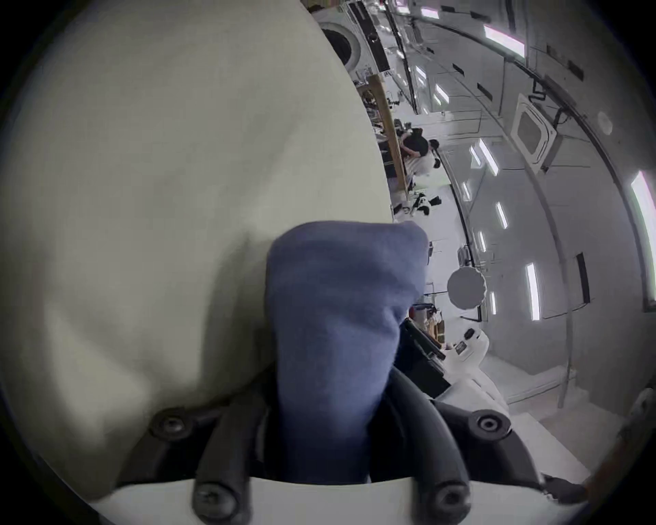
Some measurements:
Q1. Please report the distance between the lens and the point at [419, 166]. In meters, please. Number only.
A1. 3.18

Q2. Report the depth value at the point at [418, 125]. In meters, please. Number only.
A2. 5.00

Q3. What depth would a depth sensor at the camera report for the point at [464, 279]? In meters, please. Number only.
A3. 3.33

